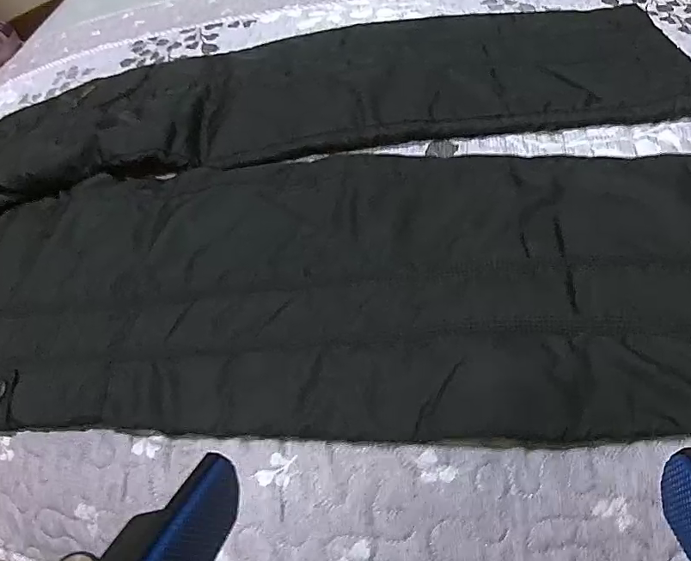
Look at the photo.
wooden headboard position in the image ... not in the image
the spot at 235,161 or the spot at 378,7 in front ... the spot at 235,161
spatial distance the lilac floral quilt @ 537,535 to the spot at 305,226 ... 9.1 inches
